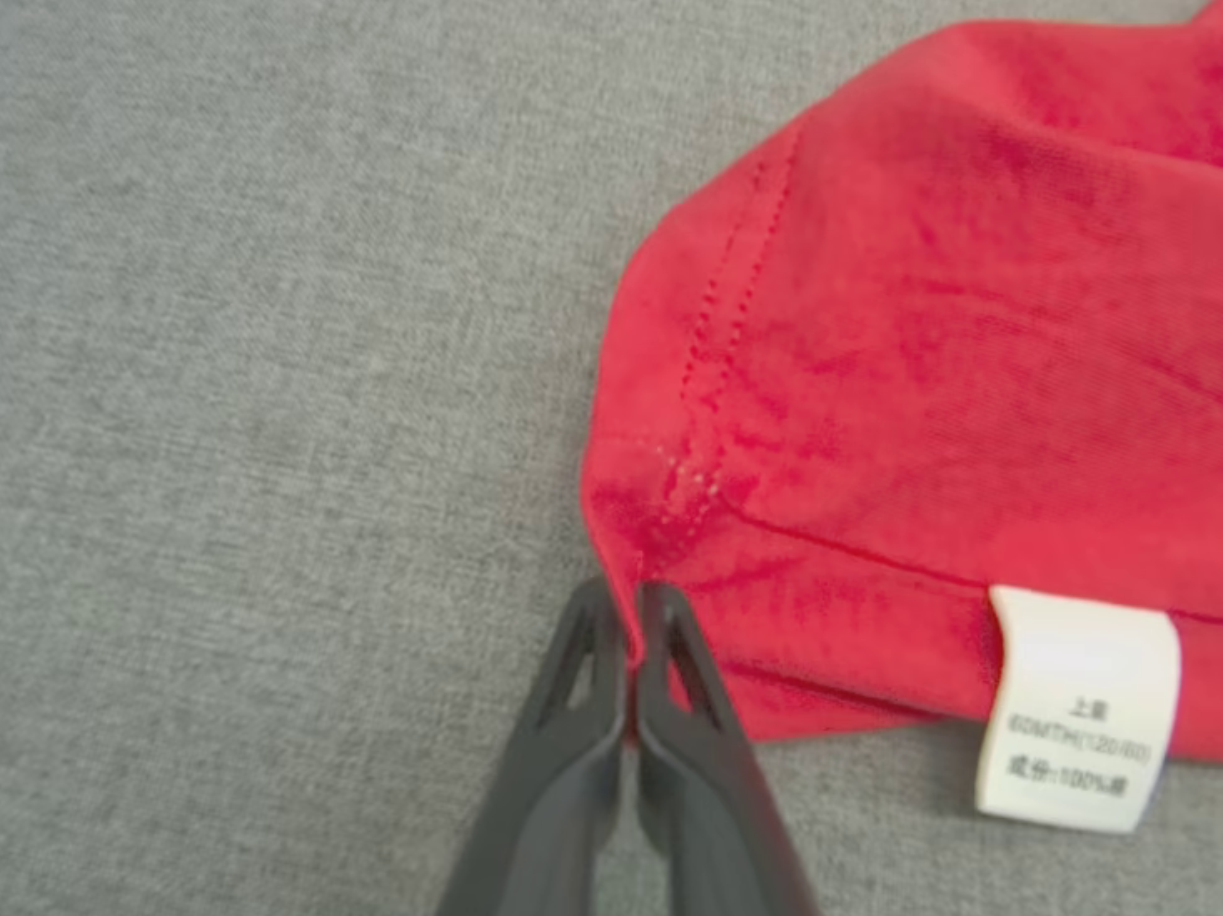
**Question:** Which way must the red garment located at [1148, 326] move to be centred horizontally in the photo, right or left? Return JSON.
**Answer:** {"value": "left"}

**Question:** Is the width of the white care label located at [1082, 713] over 5 cm? Return JSON.
**Answer:** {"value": false}

**Question:** Hey, the place where the white care label located at [1082, 713] is: how would the red garment located at [1148, 326] have to move to get there, in the camera's left/right, up/down and forward/back? In cm, please. A rough figure will do. Positive means right and down and forward. Return JSON.
**Answer:** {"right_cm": -1, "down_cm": 5, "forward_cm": -1}

